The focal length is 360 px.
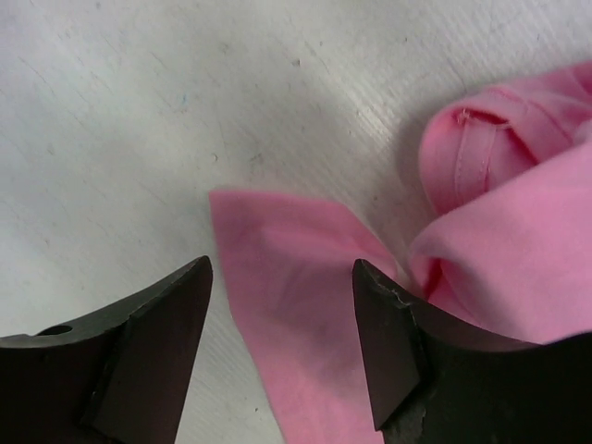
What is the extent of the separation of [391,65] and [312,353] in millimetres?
144

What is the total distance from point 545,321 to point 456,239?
3.8 cm

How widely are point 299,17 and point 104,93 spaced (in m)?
0.093

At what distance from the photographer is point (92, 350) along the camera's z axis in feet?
0.210

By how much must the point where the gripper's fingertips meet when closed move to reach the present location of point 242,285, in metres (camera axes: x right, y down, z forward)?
(-0.020, 0.012, 0.032)

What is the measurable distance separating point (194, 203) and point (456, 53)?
13.3 cm

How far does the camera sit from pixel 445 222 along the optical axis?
0.379ft

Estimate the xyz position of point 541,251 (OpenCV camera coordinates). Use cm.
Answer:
(7.4, 0.7, 10.8)

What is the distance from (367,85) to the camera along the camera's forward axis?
0.155m

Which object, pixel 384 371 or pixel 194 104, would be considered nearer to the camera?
pixel 384 371

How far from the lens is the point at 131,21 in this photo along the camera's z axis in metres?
0.154

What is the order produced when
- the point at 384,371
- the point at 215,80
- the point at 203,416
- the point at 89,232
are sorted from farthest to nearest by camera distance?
1. the point at 203,416
2. the point at 89,232
3. the point at 215,80
4. the point at 384,371

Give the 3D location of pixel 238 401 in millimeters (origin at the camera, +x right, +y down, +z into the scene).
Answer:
(-33, 98, 203)

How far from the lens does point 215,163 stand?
0.552 feet

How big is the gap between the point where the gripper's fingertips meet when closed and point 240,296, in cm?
4.5

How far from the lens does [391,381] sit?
0.095 m

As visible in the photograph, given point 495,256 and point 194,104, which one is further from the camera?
point 194,104

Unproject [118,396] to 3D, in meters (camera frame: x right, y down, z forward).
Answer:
(-0.037, 0.035, 0.074)

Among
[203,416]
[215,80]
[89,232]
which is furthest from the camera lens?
[203,416]

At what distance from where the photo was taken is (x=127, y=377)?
0.254 feet

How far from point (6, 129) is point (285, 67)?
13.6 cm

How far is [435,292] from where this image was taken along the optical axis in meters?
0.151

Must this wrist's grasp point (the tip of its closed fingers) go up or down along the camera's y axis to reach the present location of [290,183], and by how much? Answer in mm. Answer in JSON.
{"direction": "up", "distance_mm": 37}

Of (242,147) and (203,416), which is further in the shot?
(203,416)

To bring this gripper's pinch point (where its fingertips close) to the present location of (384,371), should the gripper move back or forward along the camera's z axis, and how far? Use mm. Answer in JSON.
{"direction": "back", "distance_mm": 47}

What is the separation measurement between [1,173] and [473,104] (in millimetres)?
214

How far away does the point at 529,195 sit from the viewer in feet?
0.344
